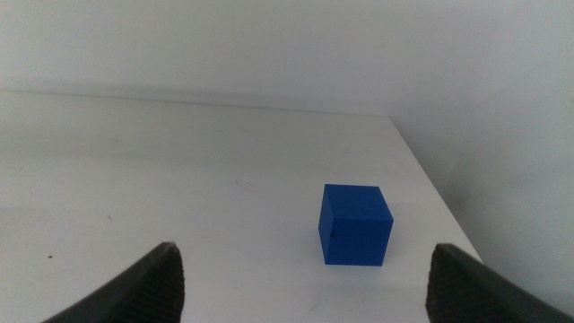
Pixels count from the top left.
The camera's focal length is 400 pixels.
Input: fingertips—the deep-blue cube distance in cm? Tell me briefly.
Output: Roughly 21.0 cm.
